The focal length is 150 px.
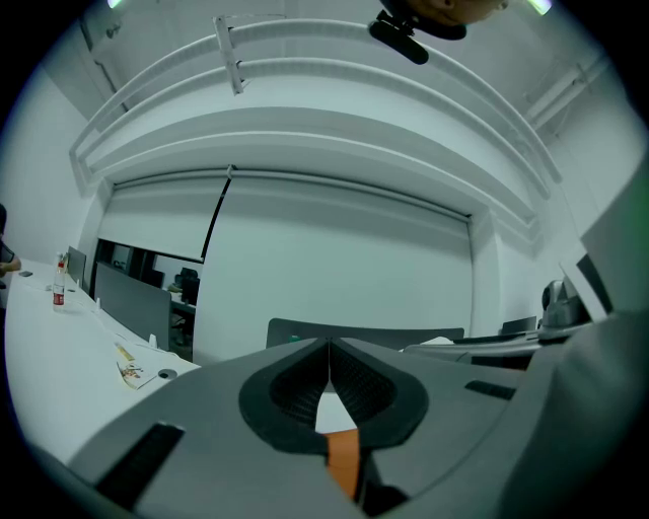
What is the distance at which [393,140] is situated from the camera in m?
0.757

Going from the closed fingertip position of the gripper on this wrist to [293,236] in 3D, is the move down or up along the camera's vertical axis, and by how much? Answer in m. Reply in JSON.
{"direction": "up", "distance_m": 0.189}

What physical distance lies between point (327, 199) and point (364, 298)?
61.8 centimetres

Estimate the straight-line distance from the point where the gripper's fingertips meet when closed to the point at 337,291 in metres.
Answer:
0.691

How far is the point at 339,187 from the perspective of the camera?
2.993ft

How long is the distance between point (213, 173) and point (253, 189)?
36.0 cm

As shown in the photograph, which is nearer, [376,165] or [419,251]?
[376,165]

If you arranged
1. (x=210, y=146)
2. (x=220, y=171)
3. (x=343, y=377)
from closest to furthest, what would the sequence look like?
1. (x=343, y=377)
2. (x=210, y=146)
3. (x=220, y=171)

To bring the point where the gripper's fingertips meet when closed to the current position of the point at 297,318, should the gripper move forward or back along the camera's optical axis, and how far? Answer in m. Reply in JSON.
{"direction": "forward", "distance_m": 0.637}

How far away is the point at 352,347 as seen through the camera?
0.090m

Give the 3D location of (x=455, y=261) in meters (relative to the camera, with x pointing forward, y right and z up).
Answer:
(0.896, 0.909, 0.002)

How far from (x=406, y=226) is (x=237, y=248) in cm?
102.1

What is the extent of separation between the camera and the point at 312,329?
47.3 centimetres

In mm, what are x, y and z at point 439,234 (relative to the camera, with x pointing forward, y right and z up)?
(922, 785, 186)

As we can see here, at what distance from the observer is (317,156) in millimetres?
767

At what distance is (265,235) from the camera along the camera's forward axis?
32.12 inches

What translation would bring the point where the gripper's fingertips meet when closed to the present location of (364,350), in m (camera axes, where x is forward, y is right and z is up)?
(-0.025, 0.015, -0.001)

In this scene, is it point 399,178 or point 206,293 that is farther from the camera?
point 399,178

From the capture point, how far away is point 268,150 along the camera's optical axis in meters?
0.740

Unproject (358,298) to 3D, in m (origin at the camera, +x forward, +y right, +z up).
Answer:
(0.793, 0.169, -0.198)

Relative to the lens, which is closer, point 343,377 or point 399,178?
point 343,377

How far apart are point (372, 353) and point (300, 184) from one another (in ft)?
3.261

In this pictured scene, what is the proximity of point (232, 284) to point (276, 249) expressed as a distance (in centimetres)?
30.5

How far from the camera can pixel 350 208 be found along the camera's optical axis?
893mm

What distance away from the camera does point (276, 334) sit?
18.05 inches

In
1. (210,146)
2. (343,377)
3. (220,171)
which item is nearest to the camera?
(343,377)

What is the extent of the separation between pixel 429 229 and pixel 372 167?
55.7 cm
